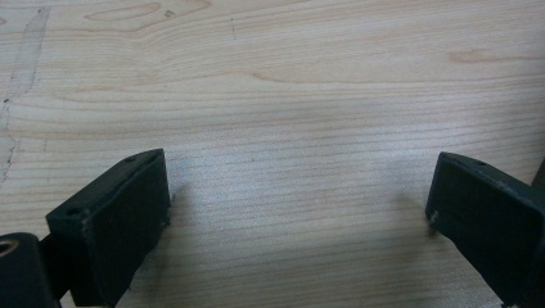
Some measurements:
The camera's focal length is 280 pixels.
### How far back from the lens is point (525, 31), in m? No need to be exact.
Estimated at 0.15m.

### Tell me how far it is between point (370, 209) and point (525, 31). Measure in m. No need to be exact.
Best guess: 0.13m.

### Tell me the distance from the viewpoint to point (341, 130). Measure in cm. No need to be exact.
It's 13cm away.

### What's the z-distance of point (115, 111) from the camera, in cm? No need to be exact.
That's 14cm.

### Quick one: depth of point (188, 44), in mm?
About 148mm.

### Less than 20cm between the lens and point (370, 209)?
Yes.

